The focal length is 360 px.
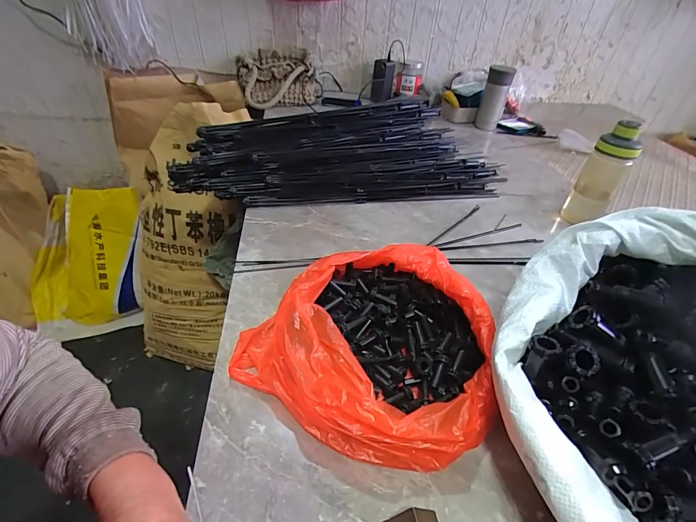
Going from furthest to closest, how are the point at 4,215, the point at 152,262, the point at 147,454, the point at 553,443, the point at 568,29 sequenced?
the point at 4,215 > the point at 568,29 > the point at 152,262 > the point at 147,454 > the point at 553,443

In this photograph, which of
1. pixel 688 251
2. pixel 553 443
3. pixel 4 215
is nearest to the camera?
pixel 553 443

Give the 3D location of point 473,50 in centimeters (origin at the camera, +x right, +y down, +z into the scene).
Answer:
(44.0, -73.5, 125.2)

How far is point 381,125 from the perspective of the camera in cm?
85.1

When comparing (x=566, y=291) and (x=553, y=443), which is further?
(x=566, y=291)

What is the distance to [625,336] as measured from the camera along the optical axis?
0.321 m

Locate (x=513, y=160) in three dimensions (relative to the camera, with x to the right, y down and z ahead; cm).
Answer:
(45.4, -27.5, 98.3)

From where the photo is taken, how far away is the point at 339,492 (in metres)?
0.318

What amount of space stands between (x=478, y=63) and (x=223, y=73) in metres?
0.943

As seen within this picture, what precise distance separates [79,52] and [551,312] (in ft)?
5.468

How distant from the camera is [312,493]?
0.315 metres

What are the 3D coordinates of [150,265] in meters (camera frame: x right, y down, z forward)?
(-0.618, 0.015, 1.117)

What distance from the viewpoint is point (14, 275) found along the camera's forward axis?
146.3 cm

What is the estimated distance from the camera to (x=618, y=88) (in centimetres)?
141.6

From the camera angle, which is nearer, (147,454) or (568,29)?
(147,454)

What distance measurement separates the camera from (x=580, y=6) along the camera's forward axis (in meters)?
1.198

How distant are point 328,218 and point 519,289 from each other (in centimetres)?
39.5

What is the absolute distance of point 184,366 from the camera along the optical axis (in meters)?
1.334

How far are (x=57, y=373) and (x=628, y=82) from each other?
191.7 cm

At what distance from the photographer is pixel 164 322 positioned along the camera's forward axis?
3.882ft

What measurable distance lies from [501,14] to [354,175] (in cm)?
89.4

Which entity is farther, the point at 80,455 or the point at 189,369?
the point at 189,369

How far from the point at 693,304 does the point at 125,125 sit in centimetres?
163.5
